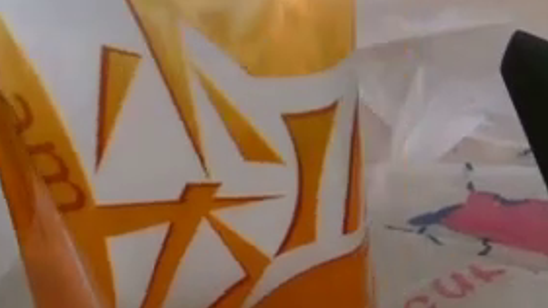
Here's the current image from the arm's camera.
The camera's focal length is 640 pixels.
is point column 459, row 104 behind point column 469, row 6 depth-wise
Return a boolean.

True

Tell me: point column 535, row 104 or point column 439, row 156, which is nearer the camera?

Point column 535, row 104

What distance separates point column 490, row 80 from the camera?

298 mm

